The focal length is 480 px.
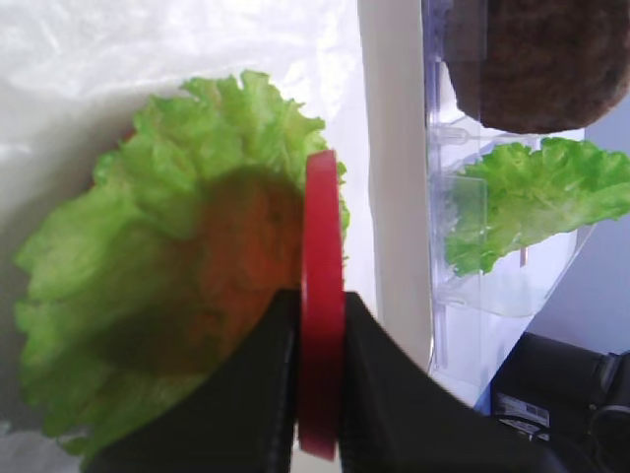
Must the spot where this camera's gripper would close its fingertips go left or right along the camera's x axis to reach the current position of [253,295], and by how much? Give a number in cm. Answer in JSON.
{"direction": "left", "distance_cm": 2.1}

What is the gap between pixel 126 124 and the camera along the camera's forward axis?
0.434 feet

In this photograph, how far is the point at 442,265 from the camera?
0.31 m

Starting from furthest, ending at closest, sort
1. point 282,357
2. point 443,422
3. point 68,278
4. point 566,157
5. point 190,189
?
point 566,157 > point 190,189 > point 68,278 > point 282,357 > point 443,422

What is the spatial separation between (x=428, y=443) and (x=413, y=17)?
0.18m

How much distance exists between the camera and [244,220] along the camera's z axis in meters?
0.15

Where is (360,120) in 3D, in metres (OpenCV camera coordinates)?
(0.019, -0.041, 0.211)

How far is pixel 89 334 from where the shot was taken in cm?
11.3

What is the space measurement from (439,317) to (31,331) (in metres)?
0.26

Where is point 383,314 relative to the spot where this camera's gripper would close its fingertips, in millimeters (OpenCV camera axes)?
(35, 26, 135)

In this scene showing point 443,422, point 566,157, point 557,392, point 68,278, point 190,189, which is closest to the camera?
point 443,422

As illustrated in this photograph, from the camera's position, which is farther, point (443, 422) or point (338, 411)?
point (338, 411)

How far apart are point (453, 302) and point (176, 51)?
23.8 cm

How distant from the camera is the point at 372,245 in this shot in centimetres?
23.6

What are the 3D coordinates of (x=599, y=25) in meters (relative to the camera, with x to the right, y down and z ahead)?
(0.119, -0.079, 0.204)

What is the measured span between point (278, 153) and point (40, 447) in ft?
0.34

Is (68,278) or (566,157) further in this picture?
(566,157)

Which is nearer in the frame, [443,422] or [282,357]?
[443,422]

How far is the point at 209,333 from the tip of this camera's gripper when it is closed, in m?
0.04

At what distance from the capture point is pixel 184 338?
0.443ft

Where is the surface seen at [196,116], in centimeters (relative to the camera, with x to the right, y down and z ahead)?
(-3.0, -2.4, 12.1)

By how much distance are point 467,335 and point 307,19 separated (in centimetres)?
22.2

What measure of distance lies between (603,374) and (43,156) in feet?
1.59

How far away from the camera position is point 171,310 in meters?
0.13

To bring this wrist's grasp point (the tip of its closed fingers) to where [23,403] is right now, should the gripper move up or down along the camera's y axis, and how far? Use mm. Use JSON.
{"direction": "down", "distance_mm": 20}

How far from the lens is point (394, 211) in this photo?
0.760 ft

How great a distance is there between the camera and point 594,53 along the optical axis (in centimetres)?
20.8
